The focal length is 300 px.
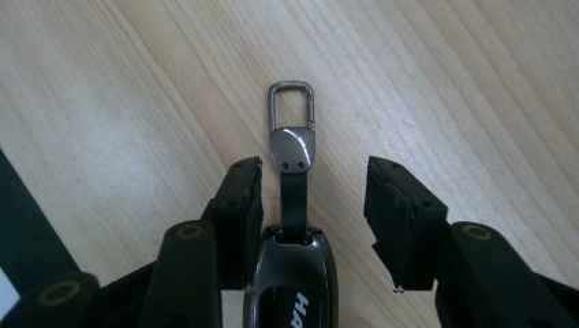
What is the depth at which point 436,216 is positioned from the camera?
71 mm

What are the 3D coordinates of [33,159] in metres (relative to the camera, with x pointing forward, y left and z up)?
(0.145, 0.126, 0.002)

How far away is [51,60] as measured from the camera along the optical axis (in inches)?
5.68

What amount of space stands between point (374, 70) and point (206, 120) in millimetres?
84

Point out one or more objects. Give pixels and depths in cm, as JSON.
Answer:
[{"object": "metal clip", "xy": [291, 103], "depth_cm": 14.2}, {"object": "dark key fob", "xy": [294, 274], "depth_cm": 12.6}]

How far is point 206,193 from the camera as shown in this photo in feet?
0.470

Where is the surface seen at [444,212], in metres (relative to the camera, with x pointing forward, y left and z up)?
(0.071, -0.037, -0.012)

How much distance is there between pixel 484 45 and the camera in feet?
0.458

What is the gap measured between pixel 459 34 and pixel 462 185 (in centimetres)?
7.1

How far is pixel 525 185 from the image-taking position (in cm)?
14.0

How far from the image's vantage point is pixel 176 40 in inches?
5.63

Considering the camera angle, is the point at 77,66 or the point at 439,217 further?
the point at 77,66

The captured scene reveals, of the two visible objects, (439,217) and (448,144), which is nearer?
(439,217)

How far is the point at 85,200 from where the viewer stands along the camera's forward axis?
0.475ft

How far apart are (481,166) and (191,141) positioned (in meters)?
0.139

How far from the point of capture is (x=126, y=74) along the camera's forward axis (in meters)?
0.144

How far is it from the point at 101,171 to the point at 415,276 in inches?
5.67
